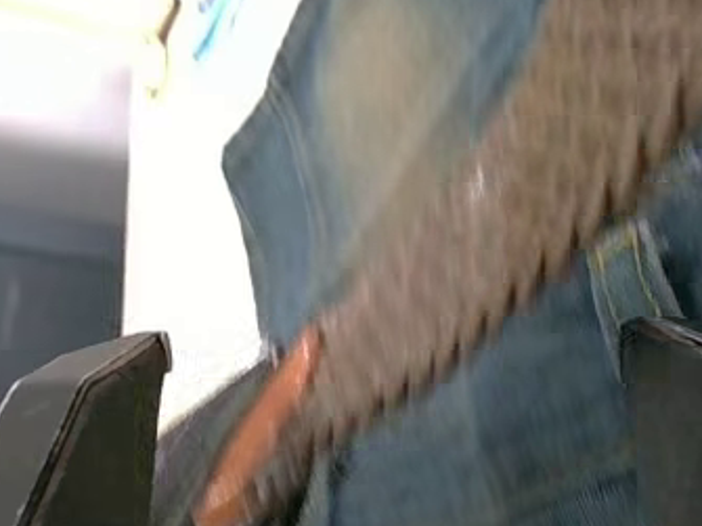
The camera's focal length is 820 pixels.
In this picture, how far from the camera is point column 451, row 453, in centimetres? 24.5
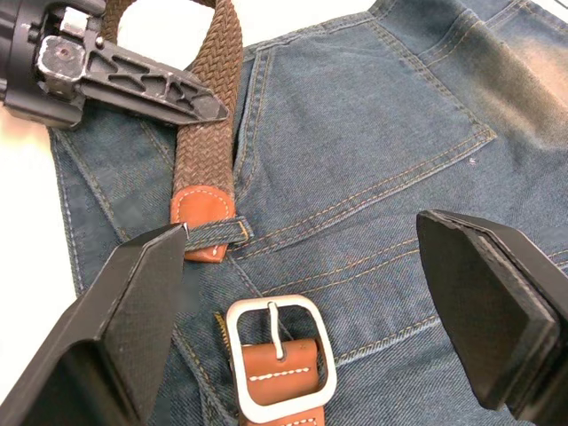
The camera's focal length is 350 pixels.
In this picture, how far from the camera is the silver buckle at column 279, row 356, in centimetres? 14.1
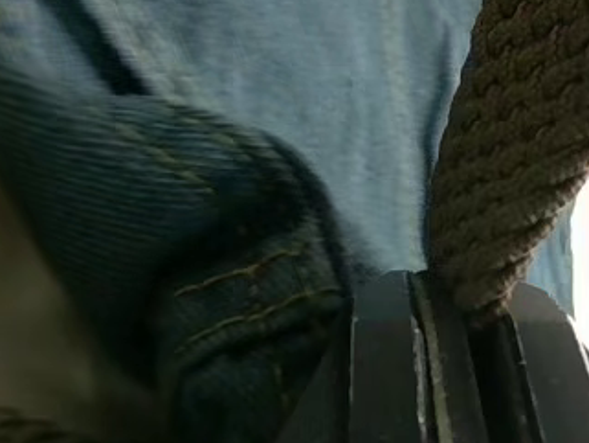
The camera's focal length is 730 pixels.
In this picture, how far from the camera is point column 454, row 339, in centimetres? 7.1
